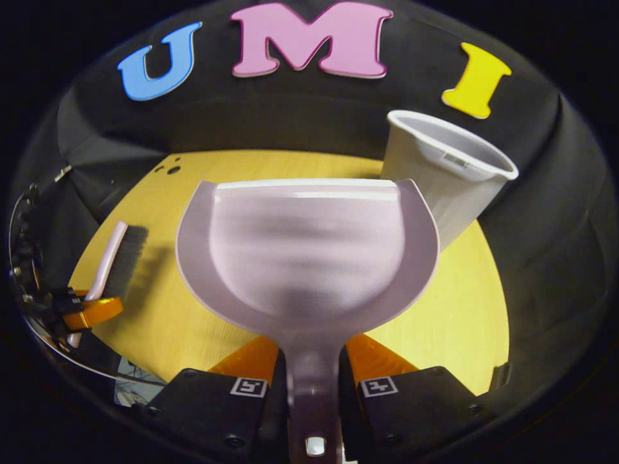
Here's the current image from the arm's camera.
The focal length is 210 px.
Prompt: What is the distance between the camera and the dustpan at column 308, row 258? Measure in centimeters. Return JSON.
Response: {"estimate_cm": 16.2}

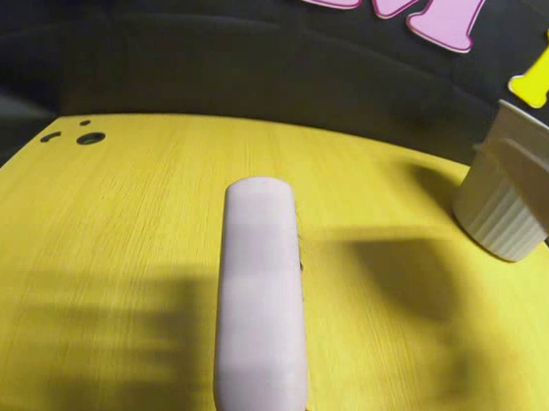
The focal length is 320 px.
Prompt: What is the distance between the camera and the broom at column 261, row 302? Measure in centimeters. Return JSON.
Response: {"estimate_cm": 11.3}

